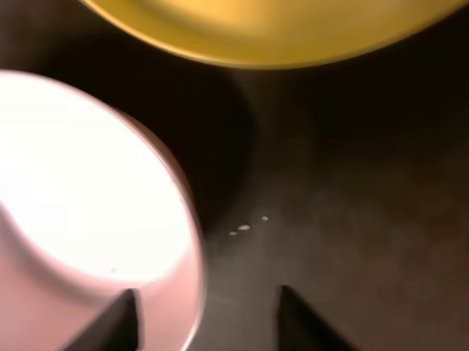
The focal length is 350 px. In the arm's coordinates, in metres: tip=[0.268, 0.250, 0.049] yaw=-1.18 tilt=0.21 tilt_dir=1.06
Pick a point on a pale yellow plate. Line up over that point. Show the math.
Pale yellow plate: at (248, 33)
Spot straight below the gripper: (218, 238)
Gap right in the image ≈ 0.010 m
Gap up in the image ≈ 0.080 m
Image right, in the arm's axes = (cos(yaw), sin(yaw)) = (cos(-1.18), sin(-1.18)) = (0.381, -0.925)
Image up, in the arm's axes = (-sin(yaw), cos(yaw)) = (0.925, 0.381)
Move = gap right * image right + gap up * image up = 0.010 * (0.381, -0.925) + 0.080 * (0.925, 0.381) = (0.078, 0.021) m
Goal = tip + move = (0.268, 0.250) + (0.078, 0.021) = (0.346, 0.271) m
Distance to move = sqrt(0.078^2 + 0.021^2) = 0.081 m
Lined up already (within 0.02 m)? 0.081 >= 0.02, so no
